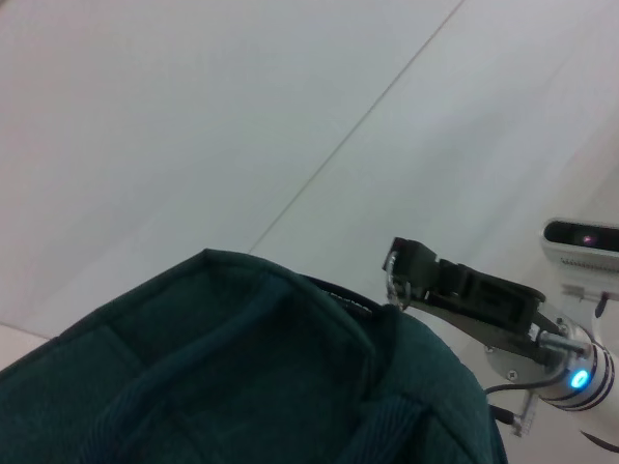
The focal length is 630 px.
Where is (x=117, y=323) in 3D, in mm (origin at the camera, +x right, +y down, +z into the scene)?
(-73, 35, 241)

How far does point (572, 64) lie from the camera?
99.5 centimetres

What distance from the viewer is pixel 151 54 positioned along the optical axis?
18.05 inches

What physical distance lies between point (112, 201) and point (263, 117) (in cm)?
15.7

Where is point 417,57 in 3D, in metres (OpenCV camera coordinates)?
(0.117, -0.190, 0.691)

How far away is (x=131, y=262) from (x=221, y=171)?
4.58 inches

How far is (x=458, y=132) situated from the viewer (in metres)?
0.864

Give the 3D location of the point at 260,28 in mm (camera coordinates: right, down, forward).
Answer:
(-40, -166, 515)

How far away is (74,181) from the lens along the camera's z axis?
47.8 centimetres

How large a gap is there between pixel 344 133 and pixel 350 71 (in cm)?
7.6

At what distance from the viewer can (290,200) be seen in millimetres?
686

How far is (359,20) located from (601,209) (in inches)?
48.56

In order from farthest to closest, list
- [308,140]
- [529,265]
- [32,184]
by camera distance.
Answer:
[529,265]
[308,140]
[32,184]

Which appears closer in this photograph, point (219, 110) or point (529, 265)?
point (219, 110)

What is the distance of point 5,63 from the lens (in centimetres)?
39.1

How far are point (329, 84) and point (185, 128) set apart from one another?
0.542 ft

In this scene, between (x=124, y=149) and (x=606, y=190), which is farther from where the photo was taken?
(x=606, y=190)

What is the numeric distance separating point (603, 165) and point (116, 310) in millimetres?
1443

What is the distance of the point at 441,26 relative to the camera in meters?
0.686

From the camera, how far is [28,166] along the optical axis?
1.454 feet

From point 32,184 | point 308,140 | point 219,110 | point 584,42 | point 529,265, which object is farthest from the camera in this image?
point 529,265

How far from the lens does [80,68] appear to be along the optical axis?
42.7 cm

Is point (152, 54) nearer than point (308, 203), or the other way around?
point (152, 54)
